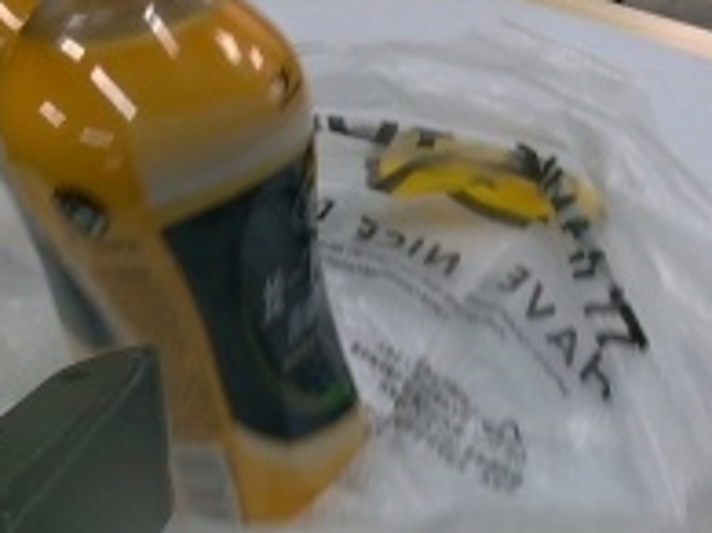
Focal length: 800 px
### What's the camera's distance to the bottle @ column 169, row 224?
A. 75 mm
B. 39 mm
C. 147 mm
C. 147 mm

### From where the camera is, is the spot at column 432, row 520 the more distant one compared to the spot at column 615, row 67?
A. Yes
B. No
B. No

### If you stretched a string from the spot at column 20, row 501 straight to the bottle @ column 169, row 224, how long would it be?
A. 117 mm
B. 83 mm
B. 83 mm

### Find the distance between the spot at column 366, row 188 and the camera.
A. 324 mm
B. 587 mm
A. 324 mm

